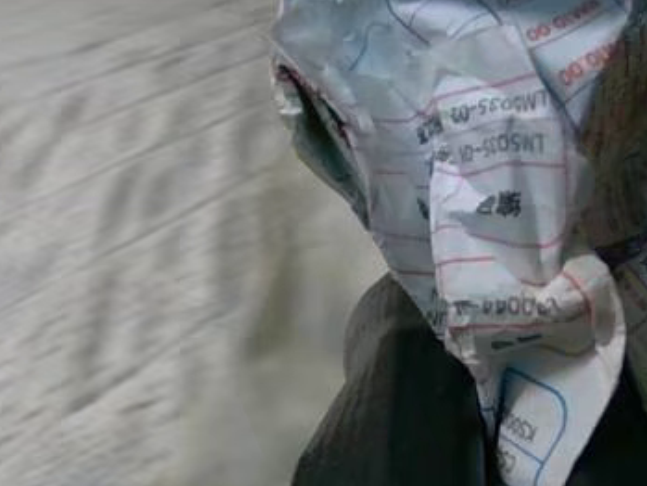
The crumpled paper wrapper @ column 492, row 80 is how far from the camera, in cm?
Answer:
6.6 centimetres
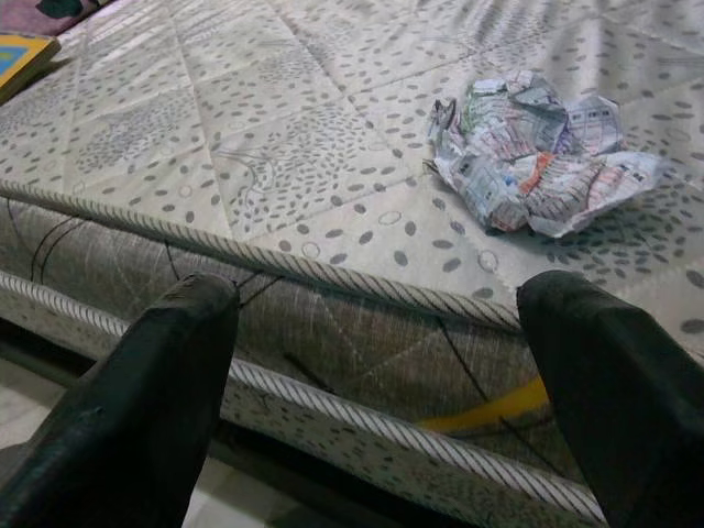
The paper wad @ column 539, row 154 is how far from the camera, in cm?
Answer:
18.5 centimetres
